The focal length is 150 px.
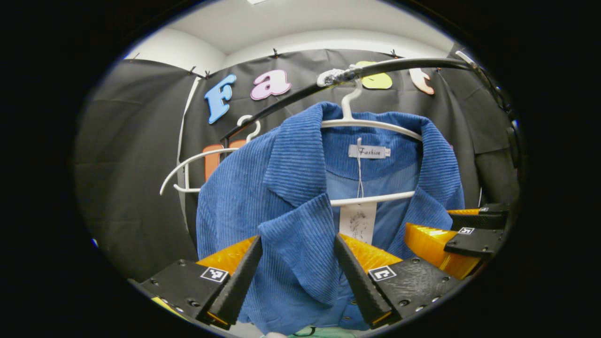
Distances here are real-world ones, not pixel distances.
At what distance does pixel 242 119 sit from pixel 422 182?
0.349m

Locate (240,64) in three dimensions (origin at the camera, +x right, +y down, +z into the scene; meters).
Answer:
(-0.391, -0.800, 0.683)

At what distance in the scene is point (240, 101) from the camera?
662 mm

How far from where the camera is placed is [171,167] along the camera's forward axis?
0.592 meters

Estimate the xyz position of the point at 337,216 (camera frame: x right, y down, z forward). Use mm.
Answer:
(40, 55, 151)

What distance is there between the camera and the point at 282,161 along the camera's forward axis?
130 mm

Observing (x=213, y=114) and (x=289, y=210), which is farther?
(x=213, y=114)

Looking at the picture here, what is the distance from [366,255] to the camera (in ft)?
0.278

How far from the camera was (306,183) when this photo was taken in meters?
0.123

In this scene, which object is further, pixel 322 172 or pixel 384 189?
pixel 384 189

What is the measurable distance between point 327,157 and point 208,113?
859mm

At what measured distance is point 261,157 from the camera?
0.467ft

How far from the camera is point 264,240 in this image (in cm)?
12.4

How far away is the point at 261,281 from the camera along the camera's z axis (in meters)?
0.122

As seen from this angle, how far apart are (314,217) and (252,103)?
72.8cm

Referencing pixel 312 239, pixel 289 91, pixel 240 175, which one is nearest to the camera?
pixel 312 239

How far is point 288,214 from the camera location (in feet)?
0.402

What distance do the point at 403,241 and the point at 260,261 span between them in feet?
0.530

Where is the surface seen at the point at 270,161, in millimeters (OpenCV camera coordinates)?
(-27, -10, 135)

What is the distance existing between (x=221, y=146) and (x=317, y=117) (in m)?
0.687

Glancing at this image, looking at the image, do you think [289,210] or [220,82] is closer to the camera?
[289,210]

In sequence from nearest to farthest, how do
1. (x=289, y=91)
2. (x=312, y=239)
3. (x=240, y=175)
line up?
(x=312, y=239)
(x=240, y=175)
(x=289, y=91)

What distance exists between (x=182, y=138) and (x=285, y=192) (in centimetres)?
90.6
